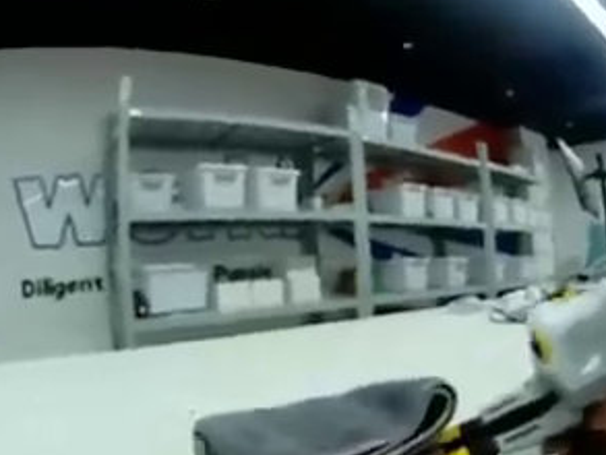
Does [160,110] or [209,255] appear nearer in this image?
[160,110]

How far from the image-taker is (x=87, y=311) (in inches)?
97.01

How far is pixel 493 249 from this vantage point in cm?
379.7

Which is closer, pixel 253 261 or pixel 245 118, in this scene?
pixel 245 118

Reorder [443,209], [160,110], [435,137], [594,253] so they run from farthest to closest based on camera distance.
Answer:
[435,137] > [443,209] > [160,110] > [594,253]

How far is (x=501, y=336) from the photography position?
0.95 m

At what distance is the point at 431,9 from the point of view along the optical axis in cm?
331.0

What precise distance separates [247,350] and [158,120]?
184.0 centimetres

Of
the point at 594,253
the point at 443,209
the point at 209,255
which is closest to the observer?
the point at 594,253

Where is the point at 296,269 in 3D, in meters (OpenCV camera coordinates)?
(-0.041, 0.277, 2.886)

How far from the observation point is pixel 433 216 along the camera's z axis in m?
3.40

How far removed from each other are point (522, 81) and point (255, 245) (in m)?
3.63

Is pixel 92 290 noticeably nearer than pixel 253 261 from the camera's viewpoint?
Yes

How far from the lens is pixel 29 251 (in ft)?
7.62

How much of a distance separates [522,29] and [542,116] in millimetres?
2126

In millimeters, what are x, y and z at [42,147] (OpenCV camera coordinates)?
(-1652, -582, 2463)

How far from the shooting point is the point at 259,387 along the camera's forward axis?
2.188 ft

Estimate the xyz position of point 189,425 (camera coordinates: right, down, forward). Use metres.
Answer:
(-0.143, 0.244, 0.499)

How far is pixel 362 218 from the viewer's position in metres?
2.88

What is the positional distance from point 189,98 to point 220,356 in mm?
2602

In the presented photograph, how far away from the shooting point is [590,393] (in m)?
0.24

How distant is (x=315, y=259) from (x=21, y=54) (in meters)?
2.63

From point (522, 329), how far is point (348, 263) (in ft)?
8.05
